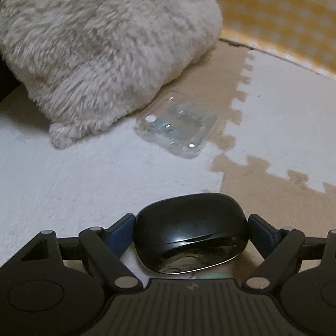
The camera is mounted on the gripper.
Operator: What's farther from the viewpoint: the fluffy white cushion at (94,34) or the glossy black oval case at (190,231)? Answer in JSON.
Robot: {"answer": "fluffy white cushion"}
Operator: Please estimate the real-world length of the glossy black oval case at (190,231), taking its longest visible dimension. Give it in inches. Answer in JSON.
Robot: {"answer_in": 2.9}
